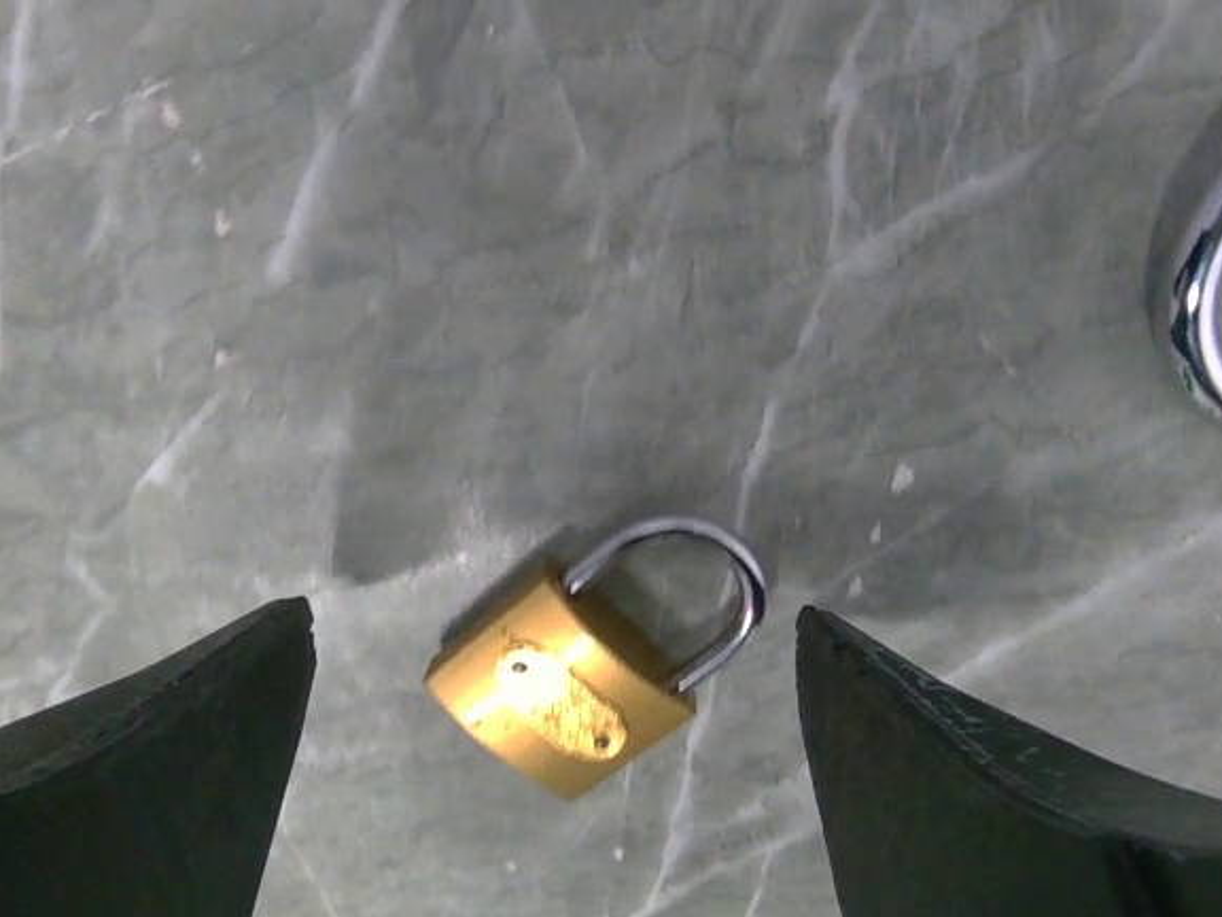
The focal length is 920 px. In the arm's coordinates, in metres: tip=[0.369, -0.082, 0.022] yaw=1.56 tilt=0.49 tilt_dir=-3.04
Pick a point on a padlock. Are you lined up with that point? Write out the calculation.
Padlock: at (550, 678)
Where the gripper would land: (552, 622)
Error right in the picture ≈ 0.000 m
Error up in the picture ≈ -0.010 m
Picture right, in the arm's axes = (cos(yaw), sin(yaw)) = (cos(1.56), sin(1.56)) = (0.011, 1.000)
Picture up, in the arm's axes = (-sin(yaw), cos(yaw)) = (-1.000, 0.011)
Move = error right * picture right + error up * picture up = 0.000 * (0.011, 1.000) + (-0.010) * (-1.000, 0.011) = (0.010, 0.000) m
Target = tip + move = (0.369, -0.082) + (0.010, 0.000) = (0.379, -0.082) m
Distance to move = sqrt(0.010^2 + 0.000^2) = 0.010 m
Lined up (within 0.02 m)? 0.010 < 0.02, so yes
